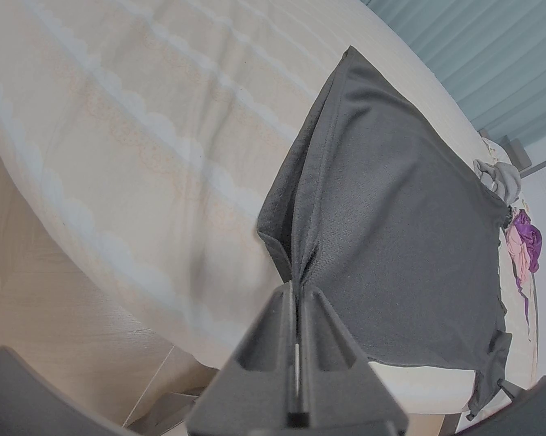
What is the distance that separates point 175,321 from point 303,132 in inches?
6.88

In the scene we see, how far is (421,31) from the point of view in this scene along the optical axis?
0.835m

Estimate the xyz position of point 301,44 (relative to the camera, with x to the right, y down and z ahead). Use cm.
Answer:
(3.5, -24.1, 23.3)

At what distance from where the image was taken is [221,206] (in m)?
0.135

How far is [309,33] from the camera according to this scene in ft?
0.846

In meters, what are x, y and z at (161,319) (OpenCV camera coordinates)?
(-0.066, 0.062, 0.117)

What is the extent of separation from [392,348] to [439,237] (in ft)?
0.536

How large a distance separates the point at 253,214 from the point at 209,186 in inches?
1.35

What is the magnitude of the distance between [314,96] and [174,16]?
18.1cm

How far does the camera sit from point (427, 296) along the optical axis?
0.624 feet

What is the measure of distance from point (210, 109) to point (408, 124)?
1.038 ft

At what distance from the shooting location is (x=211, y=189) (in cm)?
13.4

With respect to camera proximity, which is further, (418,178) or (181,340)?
(418,178)

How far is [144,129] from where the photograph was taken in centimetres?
12.2

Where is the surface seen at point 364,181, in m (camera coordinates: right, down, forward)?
(0.090, -0.034, 0.195)

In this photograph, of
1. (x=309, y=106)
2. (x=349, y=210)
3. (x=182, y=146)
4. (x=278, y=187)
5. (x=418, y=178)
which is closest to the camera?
(x=182, y=146)

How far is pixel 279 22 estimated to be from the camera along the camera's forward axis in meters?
0.230

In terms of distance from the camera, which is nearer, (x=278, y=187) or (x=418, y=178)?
(x=278, y=187)

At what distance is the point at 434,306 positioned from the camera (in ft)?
0.622

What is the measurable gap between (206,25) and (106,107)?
0.148 metres

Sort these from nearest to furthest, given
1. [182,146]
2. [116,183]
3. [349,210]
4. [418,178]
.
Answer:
[116,183] < [182,146] < [349,210] < [418,178]

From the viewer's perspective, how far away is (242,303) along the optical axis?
12.6 centimetres
